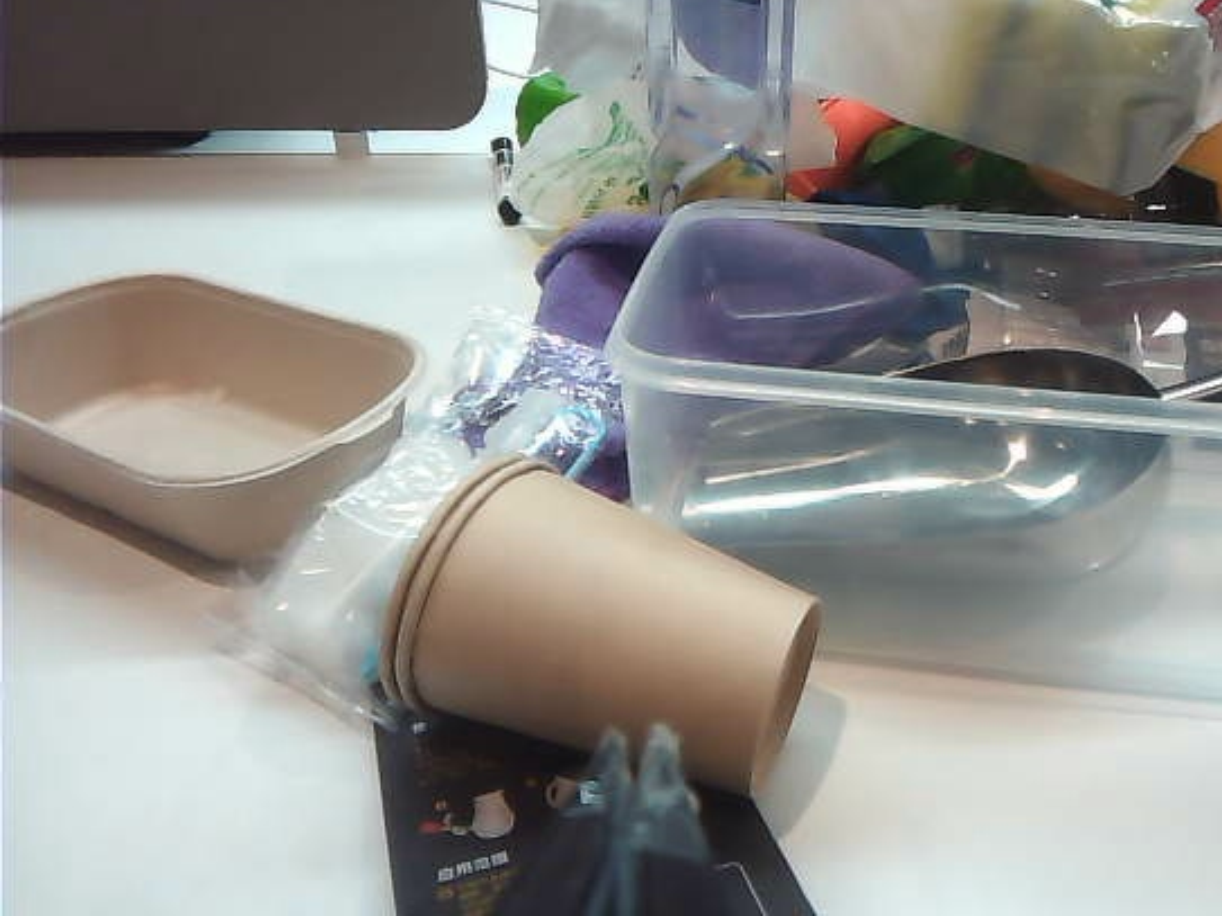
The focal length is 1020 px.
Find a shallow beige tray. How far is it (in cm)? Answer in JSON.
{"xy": [203, 410], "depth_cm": 44.0}
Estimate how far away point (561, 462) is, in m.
0.36
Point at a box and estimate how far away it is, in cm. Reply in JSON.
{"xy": [1207, 550], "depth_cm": 28.6}
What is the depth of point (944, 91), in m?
0.43
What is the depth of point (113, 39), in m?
0.68
